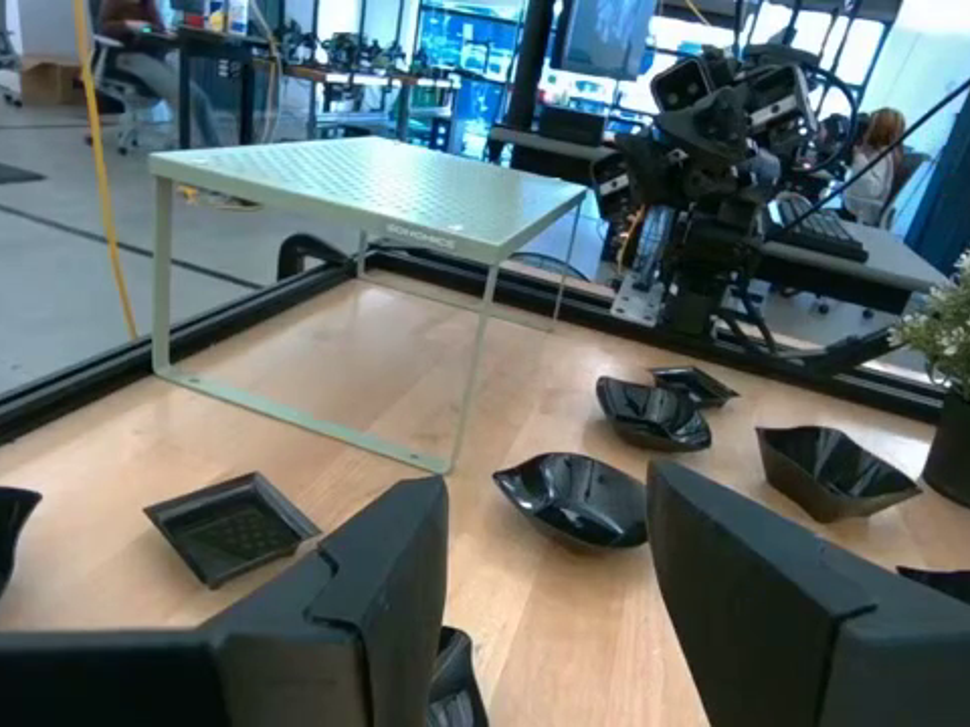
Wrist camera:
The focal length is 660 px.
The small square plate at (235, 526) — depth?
Estimated at 12.8 inches.
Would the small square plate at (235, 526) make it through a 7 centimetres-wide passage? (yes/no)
Yes
